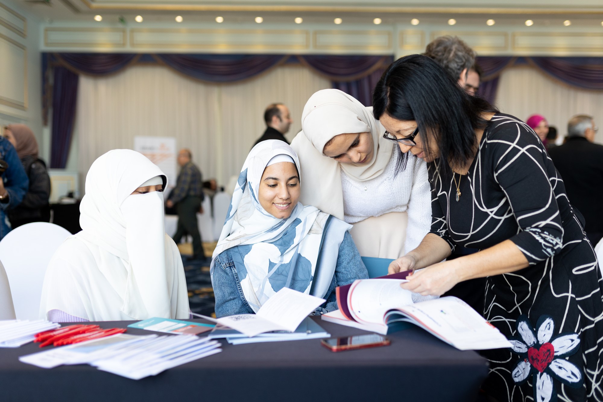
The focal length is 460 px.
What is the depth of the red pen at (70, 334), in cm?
102.1
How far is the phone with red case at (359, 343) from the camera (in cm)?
96.8
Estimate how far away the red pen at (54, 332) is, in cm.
100.9
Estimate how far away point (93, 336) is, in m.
1.005
